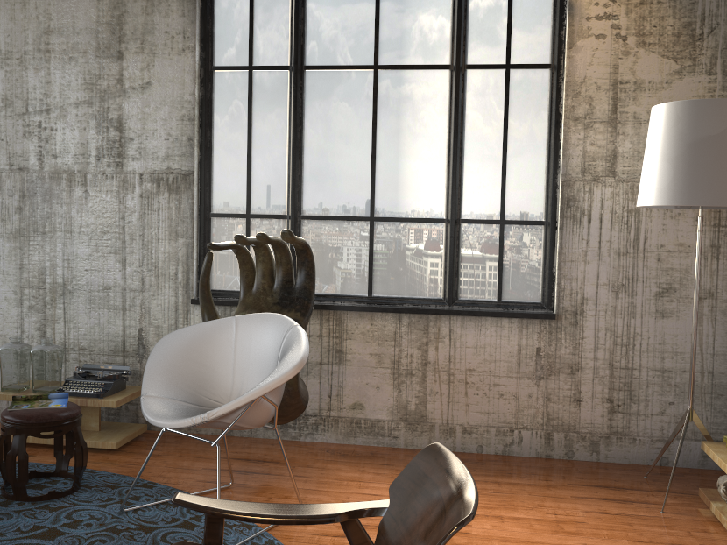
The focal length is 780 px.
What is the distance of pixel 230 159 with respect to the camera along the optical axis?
552cm

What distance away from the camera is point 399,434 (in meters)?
5.35

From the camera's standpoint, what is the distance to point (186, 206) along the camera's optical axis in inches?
216

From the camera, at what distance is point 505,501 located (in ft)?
14.3

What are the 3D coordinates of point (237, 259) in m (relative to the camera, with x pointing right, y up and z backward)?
(-0.82, 0.08, -5.05)

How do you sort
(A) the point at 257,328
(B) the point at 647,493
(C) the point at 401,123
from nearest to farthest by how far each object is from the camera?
1. (A) the point at 257,328
2. (B) the point at 647,493
3. (C) the point at 401,123

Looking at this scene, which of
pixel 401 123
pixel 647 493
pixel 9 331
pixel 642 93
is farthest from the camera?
pixel 9 331

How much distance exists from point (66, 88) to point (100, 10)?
603 mm

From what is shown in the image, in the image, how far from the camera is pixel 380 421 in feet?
17.6

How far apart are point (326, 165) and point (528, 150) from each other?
4.54 ft

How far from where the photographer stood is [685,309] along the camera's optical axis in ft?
16.5

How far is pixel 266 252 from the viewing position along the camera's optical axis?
4.96m

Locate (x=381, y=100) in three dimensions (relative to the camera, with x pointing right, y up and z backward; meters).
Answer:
(0.12, 1.18, -5.34)

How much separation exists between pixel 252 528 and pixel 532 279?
252cm

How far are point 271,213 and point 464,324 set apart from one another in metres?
1.56

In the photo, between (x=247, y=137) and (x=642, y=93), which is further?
(x=247, y=137)

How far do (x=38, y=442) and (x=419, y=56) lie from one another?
142 inches

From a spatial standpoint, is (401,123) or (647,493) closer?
(647,493)

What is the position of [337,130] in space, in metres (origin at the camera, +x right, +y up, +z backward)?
(-0.18, 0.98, -5.39)

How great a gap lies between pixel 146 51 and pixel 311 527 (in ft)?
11.4

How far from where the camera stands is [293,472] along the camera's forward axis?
4763 millimetres

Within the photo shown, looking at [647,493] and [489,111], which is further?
[489,111]

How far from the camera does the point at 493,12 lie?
5.19 m
